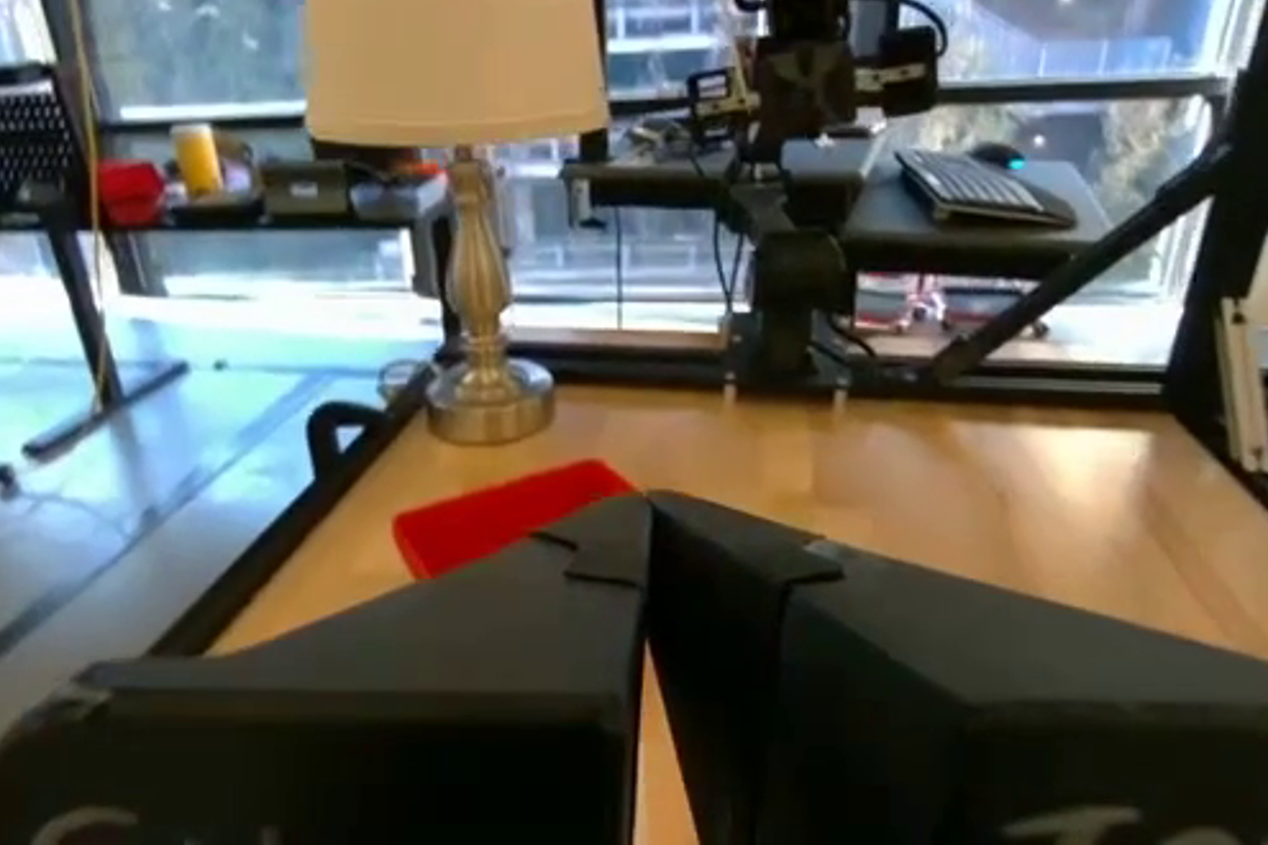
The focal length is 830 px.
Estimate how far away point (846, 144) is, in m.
1.423
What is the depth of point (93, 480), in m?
2.630
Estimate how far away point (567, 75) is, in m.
0.667
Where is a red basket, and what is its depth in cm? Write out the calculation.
Location: (462, 528)
Edges: (399, 551), (621, 477)
Size in pixels = sqrt((621 - 399)^2 + (551 - 477)^2) = 234 px
Actual size ≈ 16.4 cm
Depth = focal length * actual size / size in pixels = 830 * 16.4 / 234 = 58.2 cm
